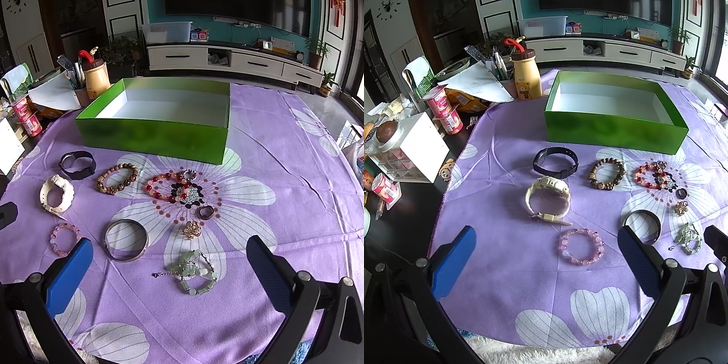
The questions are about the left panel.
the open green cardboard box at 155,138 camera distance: 29 centimetres
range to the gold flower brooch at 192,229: 22 centimetres
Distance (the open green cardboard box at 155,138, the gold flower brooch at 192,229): 16 centimetres
